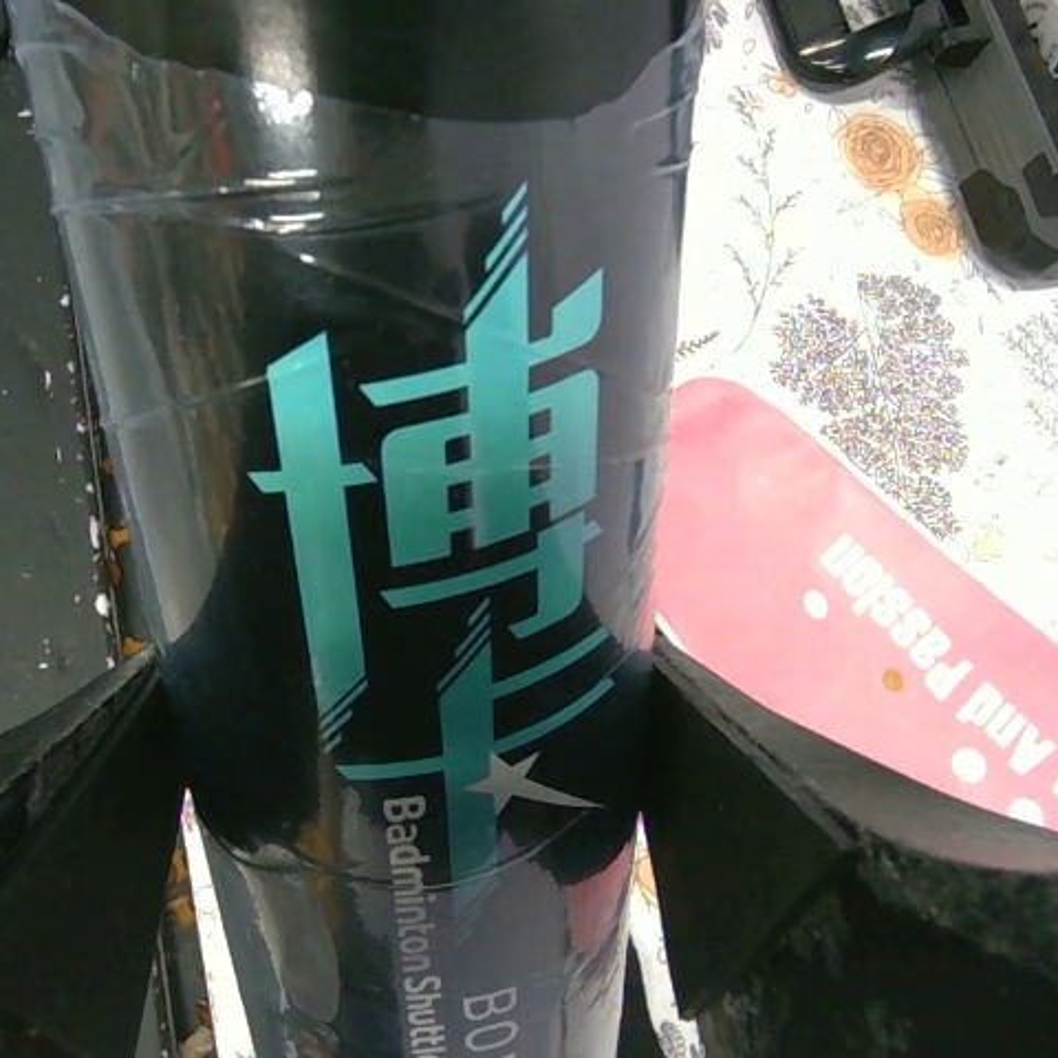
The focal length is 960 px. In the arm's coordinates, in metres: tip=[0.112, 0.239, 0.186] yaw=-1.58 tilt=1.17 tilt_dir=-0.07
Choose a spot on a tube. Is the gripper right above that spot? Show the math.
Tube: pixel (369, 181)
Spot straight below the gripper: (409, 656)
Gap right in the picture: about -0.014 m
Gap up in the picture: about 0.023 m
Picture right, in the arm's axes = (cos(yaw), sin(yaw)) = (cos(-1.58), sin(-1.58)) = (-0.009, -1.000)
Picture up, in the arm's axes = (-sin(yaw), cos(yaw)) = (1.000, -0.009)
Move = gap right * picture right + gap up * picture up = -0.014 * (-0.009, -1.000) + 0.023 * (1.000, -0.009) = (0.023, 0.014) m
Goal = tip + move = (0.112, 0.239) + (0.023, 0.014) = (0.135, 0.253) m
Distance to move = sqrt(0.023^2 + 0.014^2) = 0.027 m
Lined up (within 0.02 m)? 0.027 >= 0.02, so no
